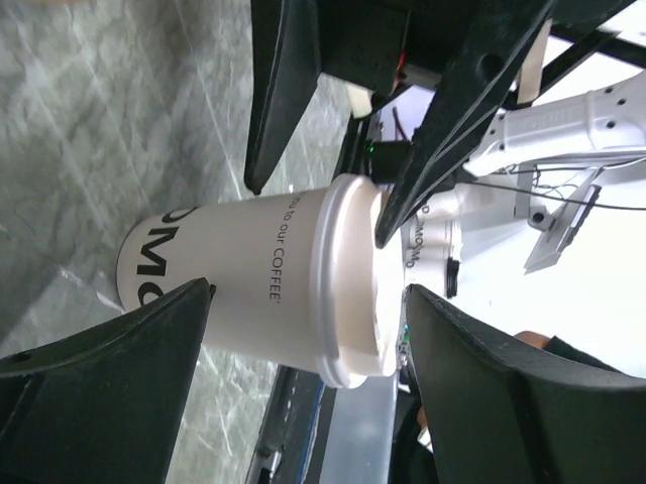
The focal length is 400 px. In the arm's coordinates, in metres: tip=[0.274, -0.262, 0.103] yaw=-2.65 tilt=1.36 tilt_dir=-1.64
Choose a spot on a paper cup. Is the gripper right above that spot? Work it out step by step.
Paper cup: at (308, 296)
Where the gripper would land: (142, 287)
Offset right in the picture ~ -0.013 m (measured in the arm's xy plane; from this camera angle, the point appears right of the landing spot)
Offset up in the picture ~ -0.002 m
Picture right, in the arm's axes = (cos(yaw), sin(yaw)) = (cos(-2.65), sin(-2.65)) = (-0.882, -0.472)
Picture up, in the arm's axes = (-sin(yaw), cos(yaw)) = (0.472, -0.882)
Move = offset right * picture right + offset up * picture up = -0.013 * (-0.882, -0.472) + (-0.002) * (0.472, -0.882) = (0.011, 0.008) m
Goal = tip + move = (0.274, -0.262) + (0.011, 0.008) = (0.285, -0.254) m
Length of the move = sqrt(0.011**2 + 0.008**2) = 0.014 m
Lined up (within 0.02 m)? 0.014 < 0.02, so yes
